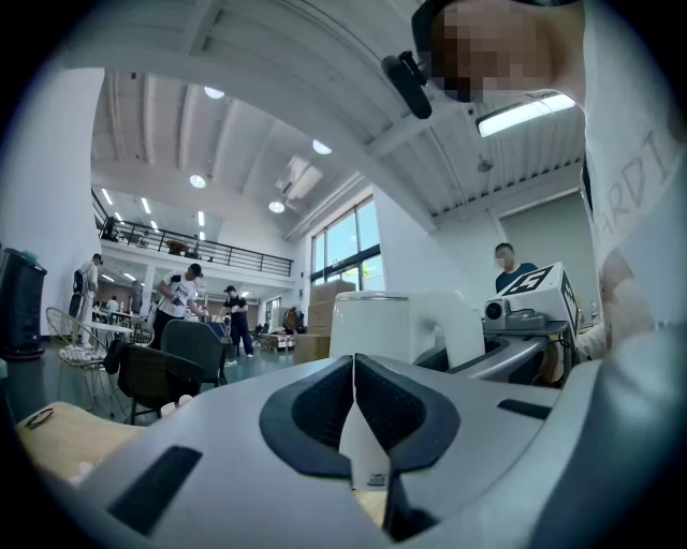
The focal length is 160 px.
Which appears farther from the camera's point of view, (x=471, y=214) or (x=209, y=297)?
(x=209, y=297)

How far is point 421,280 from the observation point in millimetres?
2919

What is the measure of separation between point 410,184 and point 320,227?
4107 mm

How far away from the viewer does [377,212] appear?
3.923 meters

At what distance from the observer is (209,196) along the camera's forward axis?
4.223 meters

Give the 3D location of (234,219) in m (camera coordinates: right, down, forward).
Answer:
(-3.837, -1.928, 4.756)

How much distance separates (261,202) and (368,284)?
490.3 centimetres

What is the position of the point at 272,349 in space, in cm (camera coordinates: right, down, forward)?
(-187.1, 186.3, 366.7)

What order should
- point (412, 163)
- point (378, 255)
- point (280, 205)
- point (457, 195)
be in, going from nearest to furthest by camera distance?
point (412, 163) < point (457, 195) < point (378, 255) < point (280, 205)

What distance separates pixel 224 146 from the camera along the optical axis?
3.117m

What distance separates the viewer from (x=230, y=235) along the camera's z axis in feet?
15.085

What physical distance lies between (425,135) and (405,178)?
62.8 cm

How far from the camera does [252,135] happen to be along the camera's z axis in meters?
3.037

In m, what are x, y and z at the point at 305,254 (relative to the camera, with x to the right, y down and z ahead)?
(-1.434, -0.723, 5.531)

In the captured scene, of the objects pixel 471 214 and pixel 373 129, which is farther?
pixel 471 214

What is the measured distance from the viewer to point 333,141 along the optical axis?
1196 millimetres

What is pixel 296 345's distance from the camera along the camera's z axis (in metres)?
2.324

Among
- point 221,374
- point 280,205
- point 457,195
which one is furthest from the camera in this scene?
point 280,205

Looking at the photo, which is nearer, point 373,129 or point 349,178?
point 373,129

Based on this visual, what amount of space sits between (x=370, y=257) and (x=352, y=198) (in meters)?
1.946

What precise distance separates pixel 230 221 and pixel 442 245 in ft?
20.196

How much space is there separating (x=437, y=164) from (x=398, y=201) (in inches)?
27.65

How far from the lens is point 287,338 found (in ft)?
12.817
